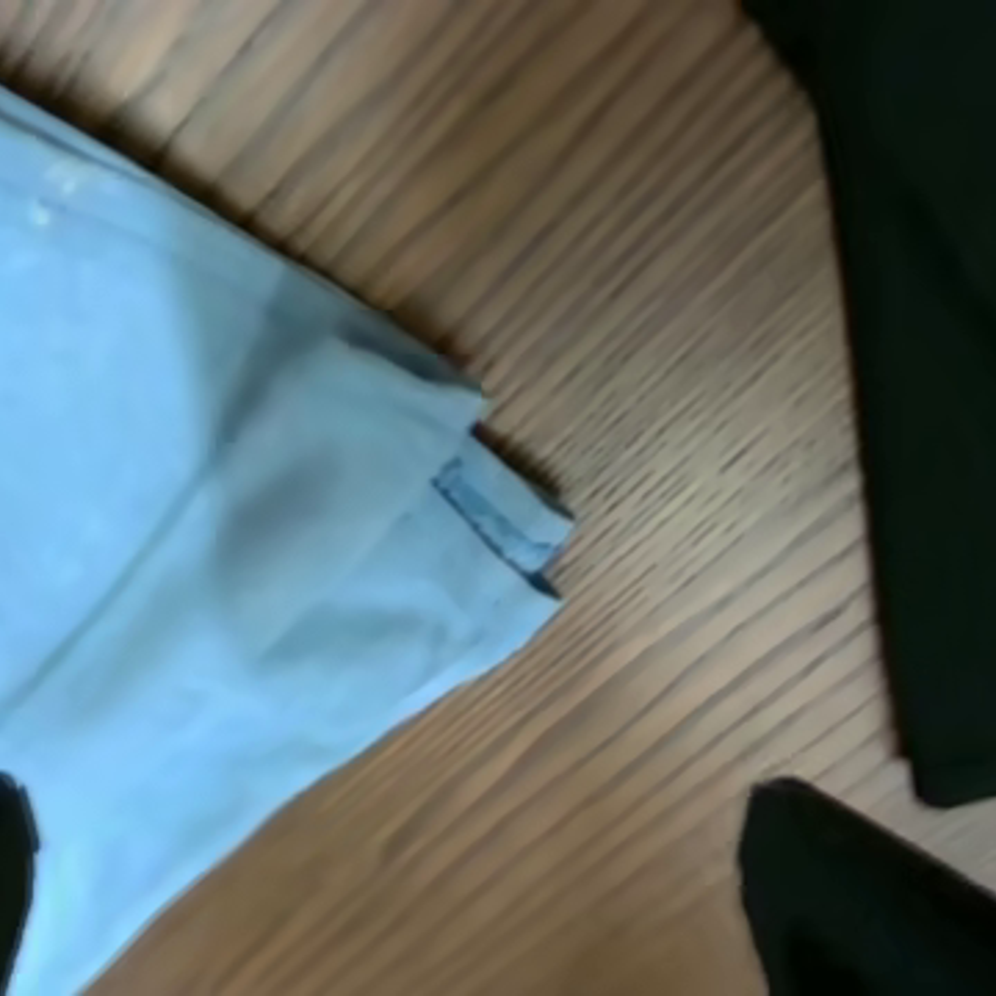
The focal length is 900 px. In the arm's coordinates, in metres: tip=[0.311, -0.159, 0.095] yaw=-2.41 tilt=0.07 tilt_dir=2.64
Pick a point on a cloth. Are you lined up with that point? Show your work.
Cloth: pixel (40, 507)
Spot straight below the gripper: (376, 431)
Gap right in the picture: about -0.073 m
Gap up in the picture: about -0.019 m
Picture right, in the arm's axes = (cos(yaw), sin(yaw)) = (cos(-2.41), sin(-2.41)) = (-0.744, -0.668)
Picture up, in the arm's axes = (-sin(yaw), cos(yaw)) = (0.668, -0.744)
Move = gap right * picture right + gap up * picture up = -0.073 * (-0.744, -0.668) + (-0.019) * (0.668, -0.744) = (0.042, 0.063) m
Goal = tip + move = (0.311, -0.159) + (0.042, 0.063) = (0.353, -0.096) m
Length of the move = sqrt(0.042^2 + 0.063^2) = 0.076 m
Lined up (within 0.02 m)? 0.076 >= 0.02, so no
